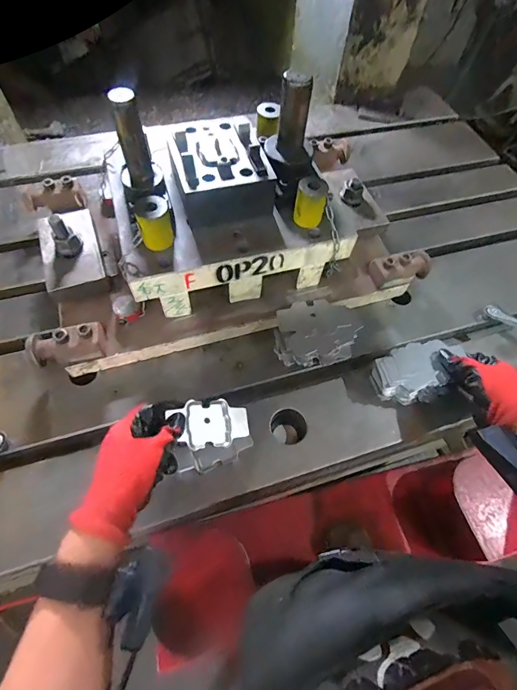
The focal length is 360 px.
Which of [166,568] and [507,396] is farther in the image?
[507,396]

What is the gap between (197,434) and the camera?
43.7 cm

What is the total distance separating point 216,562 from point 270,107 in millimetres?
668

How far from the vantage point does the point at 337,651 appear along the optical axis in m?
0.204

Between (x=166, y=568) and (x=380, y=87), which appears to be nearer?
(x=166, y=568)

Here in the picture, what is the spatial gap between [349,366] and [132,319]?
0.347 meters

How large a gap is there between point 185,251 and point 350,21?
84.6cm

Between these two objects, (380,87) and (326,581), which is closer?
(326,581)

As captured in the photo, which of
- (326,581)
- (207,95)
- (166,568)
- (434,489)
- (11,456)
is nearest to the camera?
(326,581)

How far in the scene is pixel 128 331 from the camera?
534 millimetres

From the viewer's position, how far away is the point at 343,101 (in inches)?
39.60

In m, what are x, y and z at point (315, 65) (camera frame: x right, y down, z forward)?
(0.170, -0.831, 1.062)

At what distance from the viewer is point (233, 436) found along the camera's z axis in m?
0.454

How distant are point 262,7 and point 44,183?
1659 millimetres

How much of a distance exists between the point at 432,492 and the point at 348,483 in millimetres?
123

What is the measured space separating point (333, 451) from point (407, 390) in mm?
134

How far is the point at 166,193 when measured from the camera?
1.691ft

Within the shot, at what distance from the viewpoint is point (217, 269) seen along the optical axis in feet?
1.594

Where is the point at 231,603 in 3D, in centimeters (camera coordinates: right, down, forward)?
(-3.1, 29.9, 41.4)

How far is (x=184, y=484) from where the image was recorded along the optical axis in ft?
1.484

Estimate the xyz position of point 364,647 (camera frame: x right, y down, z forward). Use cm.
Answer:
(5.9, 17.0, 20.1)

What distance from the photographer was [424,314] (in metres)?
0.616

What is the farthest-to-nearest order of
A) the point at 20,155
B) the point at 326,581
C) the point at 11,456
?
the point at 20,155 → the point at 11,456 → the point at 326,581
